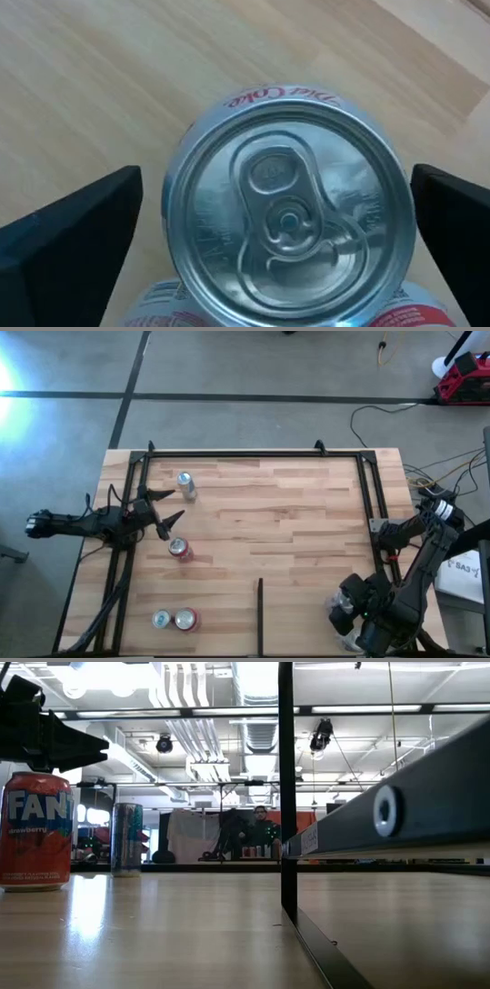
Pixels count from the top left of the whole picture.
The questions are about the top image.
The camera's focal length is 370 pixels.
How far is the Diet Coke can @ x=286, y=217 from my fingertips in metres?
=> 0.017 m.
